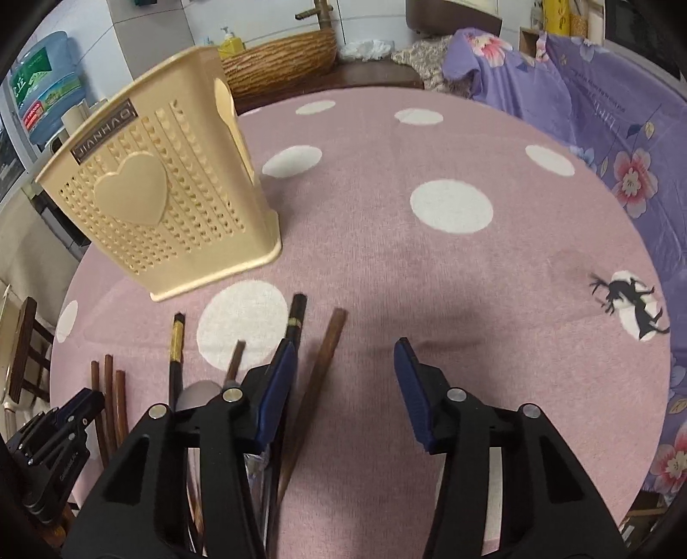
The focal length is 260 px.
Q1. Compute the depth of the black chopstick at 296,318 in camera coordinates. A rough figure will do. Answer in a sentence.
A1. The black chopstick at 296,318 sits 16 centimeters from the camera.

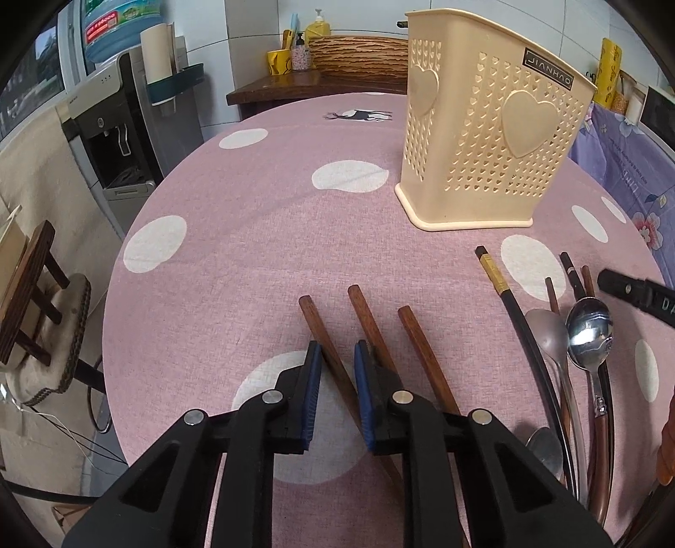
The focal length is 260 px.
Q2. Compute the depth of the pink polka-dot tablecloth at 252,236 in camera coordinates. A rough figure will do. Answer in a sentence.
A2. The pink polka-dot tablecloth at 252,236 sits 18 centimeters from the camera.

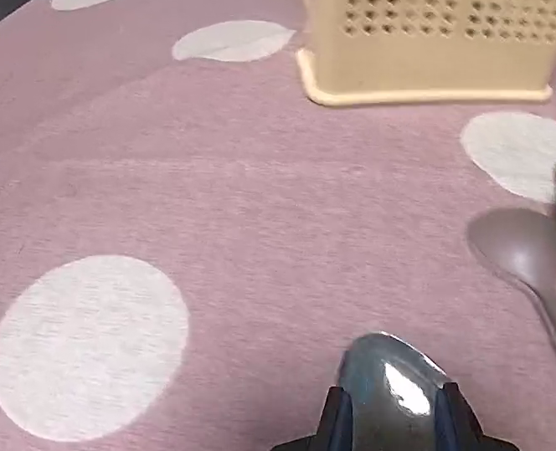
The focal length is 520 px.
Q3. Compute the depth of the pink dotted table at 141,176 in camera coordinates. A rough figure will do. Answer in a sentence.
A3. The pink dotted table at 141,176 sits 21 centimeters from the camera.

